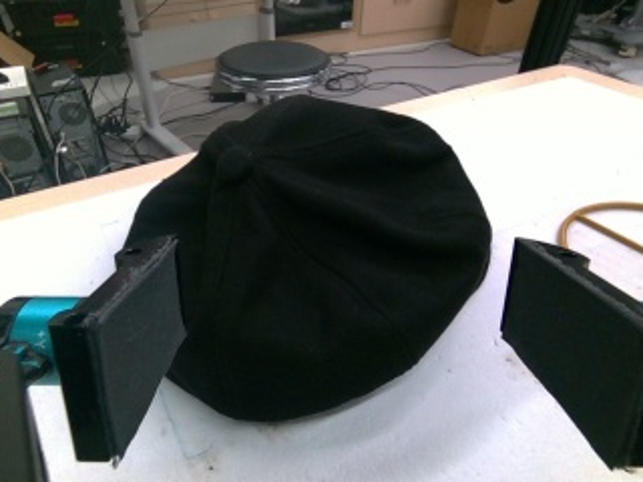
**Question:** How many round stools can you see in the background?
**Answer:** One stool

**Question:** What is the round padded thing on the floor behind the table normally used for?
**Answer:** It is a stool, normally used for sitting on.

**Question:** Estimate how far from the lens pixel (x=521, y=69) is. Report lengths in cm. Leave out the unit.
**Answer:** 139.2

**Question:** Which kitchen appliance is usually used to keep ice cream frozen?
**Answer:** A freezer

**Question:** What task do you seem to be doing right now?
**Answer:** I seem to be getting ready to grasp the black hat on the white table.

